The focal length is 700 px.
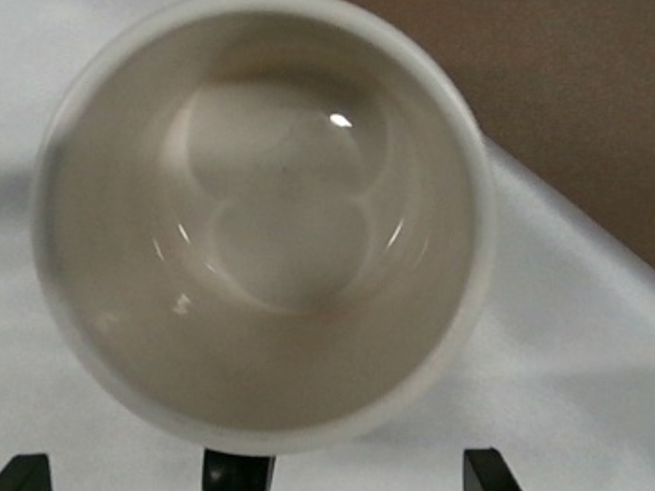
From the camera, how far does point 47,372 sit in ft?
0.765

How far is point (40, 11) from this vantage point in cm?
21.5

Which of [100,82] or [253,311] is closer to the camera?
[100,82]

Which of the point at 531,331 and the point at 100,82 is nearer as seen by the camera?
the point at 100,82

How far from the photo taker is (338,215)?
0.223m

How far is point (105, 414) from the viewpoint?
23.5cm

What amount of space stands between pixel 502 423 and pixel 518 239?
2.41 inches

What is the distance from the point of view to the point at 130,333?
21.2 centimetres

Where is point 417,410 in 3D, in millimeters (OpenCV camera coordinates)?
(29, 54, 233)

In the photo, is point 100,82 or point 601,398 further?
point 601,398

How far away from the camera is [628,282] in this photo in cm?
22.4

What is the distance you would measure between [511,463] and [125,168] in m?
0.157

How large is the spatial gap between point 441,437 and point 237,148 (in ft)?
0.379

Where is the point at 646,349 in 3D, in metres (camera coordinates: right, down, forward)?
(0.102, 0.033, 0.228)

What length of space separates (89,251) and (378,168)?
0.092 metres

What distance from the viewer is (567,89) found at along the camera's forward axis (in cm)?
21.8

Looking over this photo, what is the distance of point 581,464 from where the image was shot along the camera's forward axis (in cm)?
23.5

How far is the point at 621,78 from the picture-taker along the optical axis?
21.7cm

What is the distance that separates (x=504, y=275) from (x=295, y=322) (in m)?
0.069

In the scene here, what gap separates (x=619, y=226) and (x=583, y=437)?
70 mm

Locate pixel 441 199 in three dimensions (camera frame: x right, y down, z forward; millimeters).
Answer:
(35, -15, 218)
